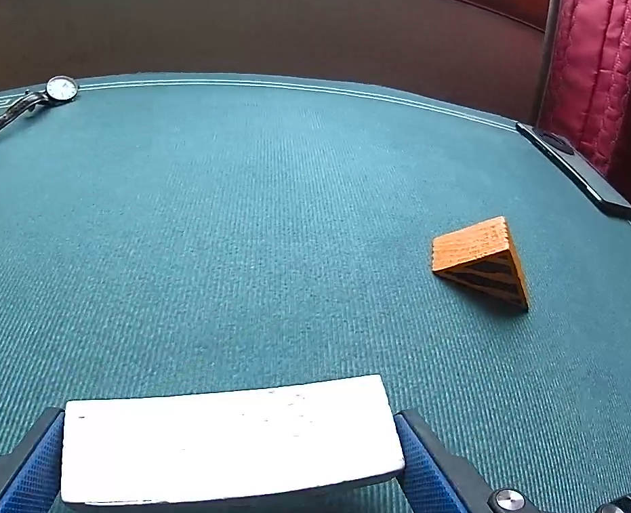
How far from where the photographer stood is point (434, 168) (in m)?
0.298

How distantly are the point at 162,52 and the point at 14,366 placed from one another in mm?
527

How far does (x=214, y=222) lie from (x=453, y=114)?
32.7 centimetres

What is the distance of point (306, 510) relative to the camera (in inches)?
4.40

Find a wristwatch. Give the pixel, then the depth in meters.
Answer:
[24,106], 0.271 meters

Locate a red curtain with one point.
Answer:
[595,5]

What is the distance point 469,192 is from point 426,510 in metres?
0.239

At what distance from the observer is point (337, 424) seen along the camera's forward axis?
10.3 centimetres

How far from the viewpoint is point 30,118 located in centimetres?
28.7

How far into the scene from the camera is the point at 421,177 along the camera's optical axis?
282 mm

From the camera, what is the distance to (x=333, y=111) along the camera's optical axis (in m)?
0.348

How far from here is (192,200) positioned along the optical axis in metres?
0.218

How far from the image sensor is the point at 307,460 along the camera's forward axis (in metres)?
0.094

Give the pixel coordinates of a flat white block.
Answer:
(232, 448)

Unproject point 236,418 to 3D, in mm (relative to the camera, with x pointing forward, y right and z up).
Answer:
(99, -19, -41)

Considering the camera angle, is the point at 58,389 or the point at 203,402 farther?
the point at 58,389

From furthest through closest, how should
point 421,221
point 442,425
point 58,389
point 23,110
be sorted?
point 23,110, point 421,221, point 442,425, point 58,389

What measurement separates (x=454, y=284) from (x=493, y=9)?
57.4cm

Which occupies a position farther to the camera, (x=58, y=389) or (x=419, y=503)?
(x=58, y=389)

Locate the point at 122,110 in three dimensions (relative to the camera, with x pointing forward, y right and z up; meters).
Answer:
(0.304, -0.154, 0.125)
